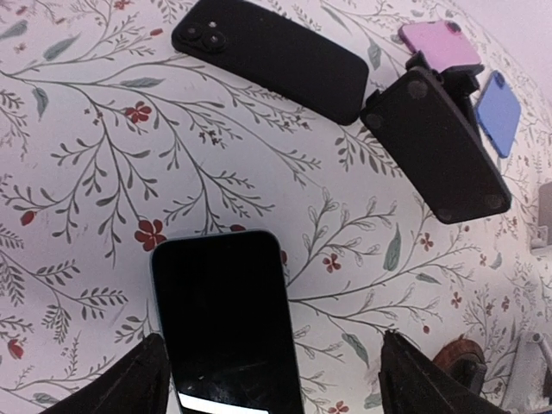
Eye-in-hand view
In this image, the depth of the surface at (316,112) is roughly 8 inches.
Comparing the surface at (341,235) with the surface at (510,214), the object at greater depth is the surface at (510,214).
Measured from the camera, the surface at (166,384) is 4 inches away.
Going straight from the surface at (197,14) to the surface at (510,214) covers 14 inches.
